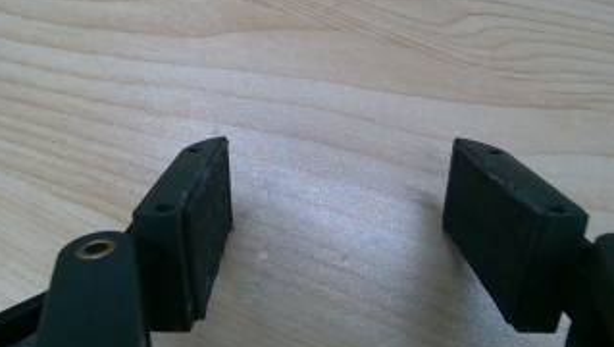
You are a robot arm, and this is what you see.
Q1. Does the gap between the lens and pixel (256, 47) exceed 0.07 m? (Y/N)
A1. Y

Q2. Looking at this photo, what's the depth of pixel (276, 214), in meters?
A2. 0.108

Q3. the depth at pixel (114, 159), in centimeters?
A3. 11.5

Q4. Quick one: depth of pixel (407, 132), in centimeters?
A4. 12.1

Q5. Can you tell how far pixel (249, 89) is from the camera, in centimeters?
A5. 12.7

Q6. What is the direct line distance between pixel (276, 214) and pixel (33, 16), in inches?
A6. 4.4

